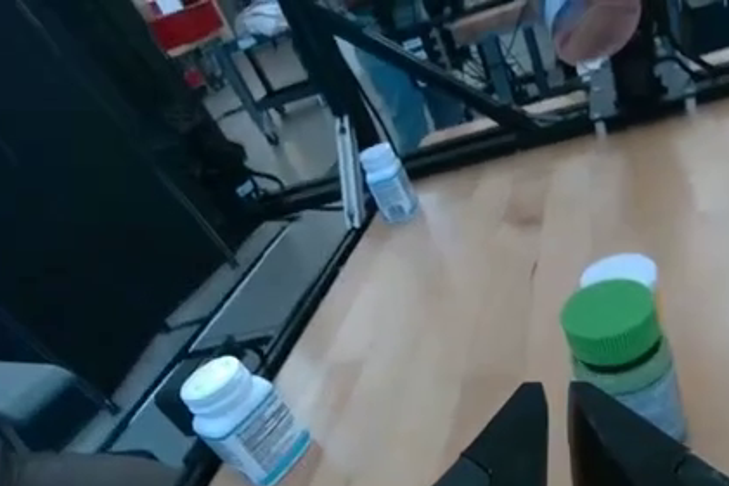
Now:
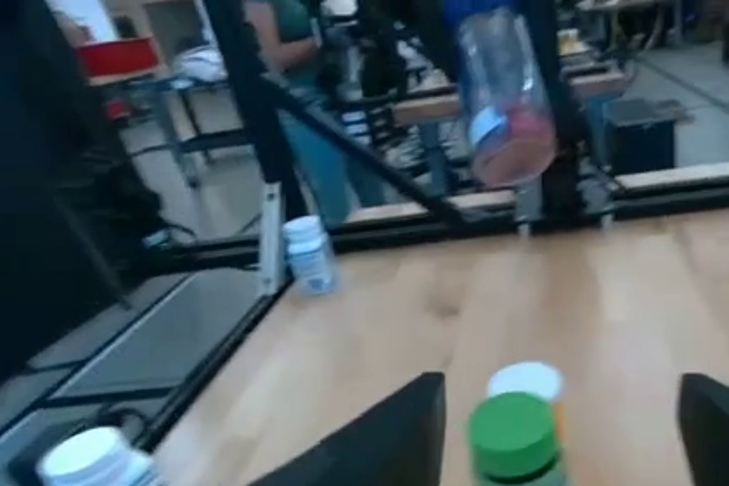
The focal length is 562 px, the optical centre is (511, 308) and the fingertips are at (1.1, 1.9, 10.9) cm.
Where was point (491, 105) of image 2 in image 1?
out of view
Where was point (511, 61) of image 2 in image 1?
out of view
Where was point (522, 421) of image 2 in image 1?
[620, 306]
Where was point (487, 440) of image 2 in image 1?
[583, 328]
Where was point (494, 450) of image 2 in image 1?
[592, 338]
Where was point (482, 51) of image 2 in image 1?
out of view
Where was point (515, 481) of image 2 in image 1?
[617, 368]
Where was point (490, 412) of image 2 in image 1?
[585, 300]
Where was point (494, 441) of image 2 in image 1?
[591, 329]
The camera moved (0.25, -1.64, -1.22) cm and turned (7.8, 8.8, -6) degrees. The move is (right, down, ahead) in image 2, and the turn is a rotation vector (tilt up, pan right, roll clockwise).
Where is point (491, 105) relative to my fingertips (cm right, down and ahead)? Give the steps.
Match in image 1: out of view, so can't triangulate
Depth ≈ 25.2 cm
Right of the camera = (x − centre x) × depth / focal length = (491 − 511) × 25.2 / 562 = -0.9 cm
Down from the camera = (y − centre y) × depth / focal length = (105 − 308) × 25.2 / 562 = -9.1 cm
From the fingertips = (right, down, depth) − fingertips = (-0.9, -9.1, 25.2) − (1.1, 1.9, 10.9) = (-2.0, -11.0, 14.3) cm
Would closing now pinch that exact spot? no
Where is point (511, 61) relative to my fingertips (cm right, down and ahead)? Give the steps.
Match in image 1: out of view, so can't triangulate
Depth ≈ 25.5 cm
Right of the camera = (x − centre x) × depth / focal length = (511 − 511) × 25.5 / 562 = 0.0 cm
Down from the camera = (y − centre y) × depth / focal length = (61 − 308) × 25.5 / 562 = -11.2 cm
From the fingertips = (right, down, depth) − fingertips = (0.0, -11.2, 25.5) − (1.1, 1.9, 10.9) = (-1.1, -13.1, 14.6) cm
Would closing now pinch that exact spot? no
